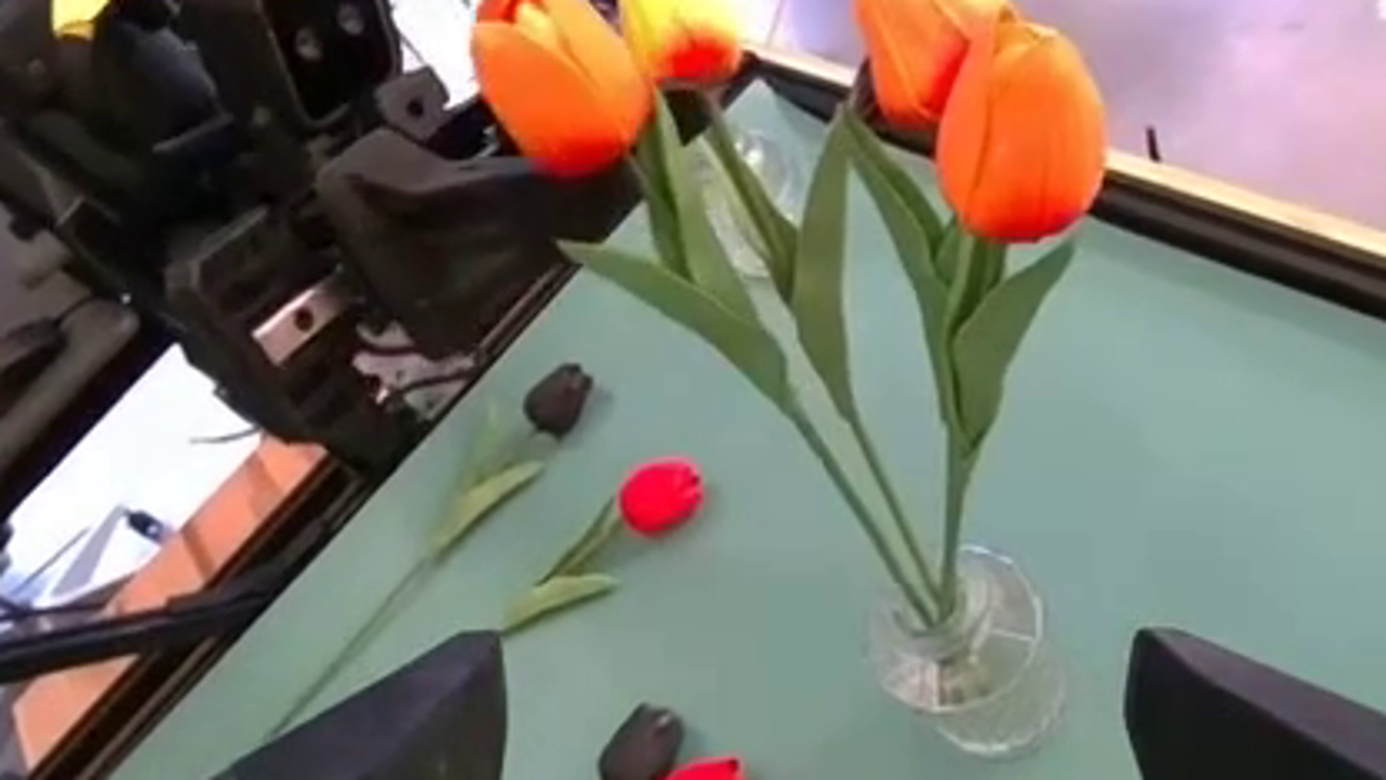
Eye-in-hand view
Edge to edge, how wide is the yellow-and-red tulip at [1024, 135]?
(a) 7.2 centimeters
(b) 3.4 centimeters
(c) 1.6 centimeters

b

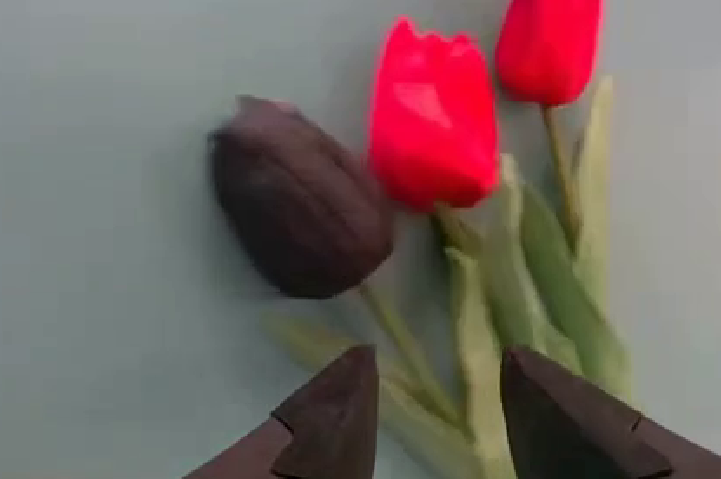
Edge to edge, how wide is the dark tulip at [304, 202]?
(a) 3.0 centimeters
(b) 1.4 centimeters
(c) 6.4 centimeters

a

